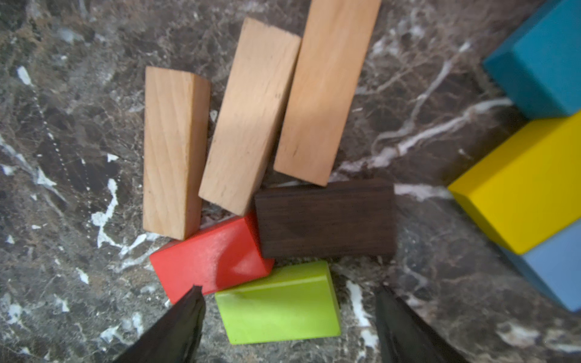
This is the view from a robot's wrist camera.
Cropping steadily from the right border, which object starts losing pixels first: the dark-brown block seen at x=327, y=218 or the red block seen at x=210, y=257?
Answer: the dark-brown block
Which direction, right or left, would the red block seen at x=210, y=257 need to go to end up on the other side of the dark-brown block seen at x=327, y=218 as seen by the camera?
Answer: right
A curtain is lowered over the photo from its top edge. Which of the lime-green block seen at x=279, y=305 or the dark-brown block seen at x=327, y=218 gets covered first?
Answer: the dark-brown block
